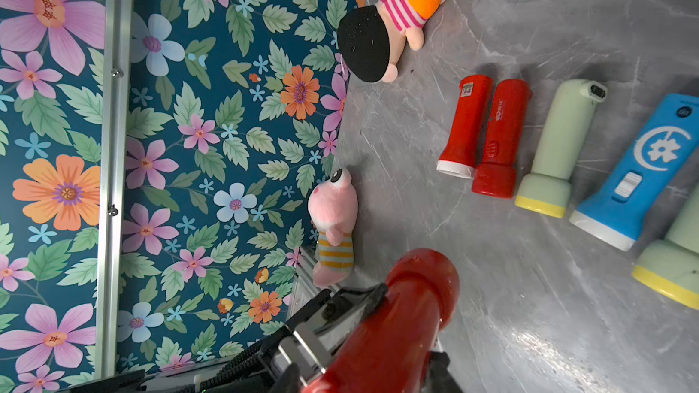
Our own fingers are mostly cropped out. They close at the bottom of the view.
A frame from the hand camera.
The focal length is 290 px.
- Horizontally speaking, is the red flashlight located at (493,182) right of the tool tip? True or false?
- True.
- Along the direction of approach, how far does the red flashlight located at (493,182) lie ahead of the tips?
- About 23.5 centimetres, forward only.
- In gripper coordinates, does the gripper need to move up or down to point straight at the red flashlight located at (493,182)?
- Move down.
